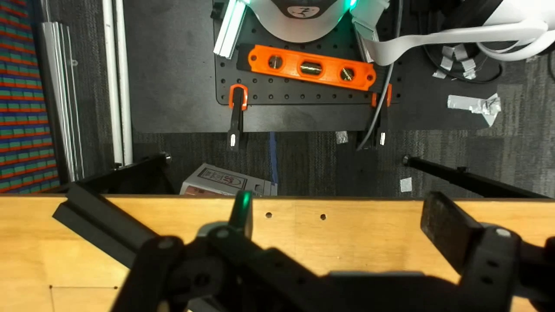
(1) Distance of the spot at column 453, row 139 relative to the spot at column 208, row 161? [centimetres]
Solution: 102.0 centimetres
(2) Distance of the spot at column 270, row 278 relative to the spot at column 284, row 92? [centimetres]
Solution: 44.4 centimetres
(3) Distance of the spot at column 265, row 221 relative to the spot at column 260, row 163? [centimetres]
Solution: 87.6 centimetres
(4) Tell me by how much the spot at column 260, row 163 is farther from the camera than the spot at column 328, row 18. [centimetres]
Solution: 90.5 centimetres
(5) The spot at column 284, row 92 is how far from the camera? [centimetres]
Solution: 50.7 centimetres
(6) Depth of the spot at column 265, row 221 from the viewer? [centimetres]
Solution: 47.2 centimetres
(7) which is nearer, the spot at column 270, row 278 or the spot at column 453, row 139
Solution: The spot at column 270, row 278
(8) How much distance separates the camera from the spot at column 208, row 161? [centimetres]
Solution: 134.8 centimetres
